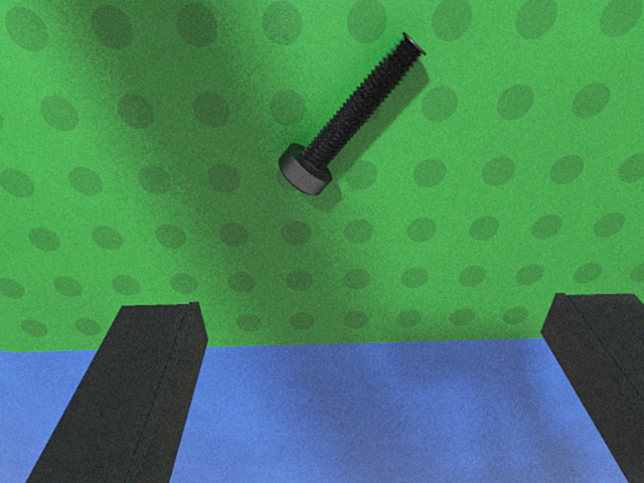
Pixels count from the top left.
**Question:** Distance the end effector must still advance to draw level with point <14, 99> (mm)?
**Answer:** Point <14, 99> lies ahead of the gripper tips, along the gripper axis, by 114 millimetres.

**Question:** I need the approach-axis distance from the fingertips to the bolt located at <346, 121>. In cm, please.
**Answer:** The axial distance from the jaws to the bolt located at <346, 121> is 9.9 centimetres.

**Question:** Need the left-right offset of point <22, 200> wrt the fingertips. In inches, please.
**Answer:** Measured left/right from the fingertips, point <22, 200> sits 5.9 inches left.

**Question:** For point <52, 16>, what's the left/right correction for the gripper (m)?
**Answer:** The side offset from the fingertips to point <52, 16> works out to 0.107 metres left.

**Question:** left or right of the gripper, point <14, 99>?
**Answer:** Aligning the TCP with point <14, 99> requires a shift to the left.

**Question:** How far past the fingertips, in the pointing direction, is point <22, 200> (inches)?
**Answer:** Only counting the approach direction, point <22, 200> is forward of the fingertip plane by 4.5 inches.

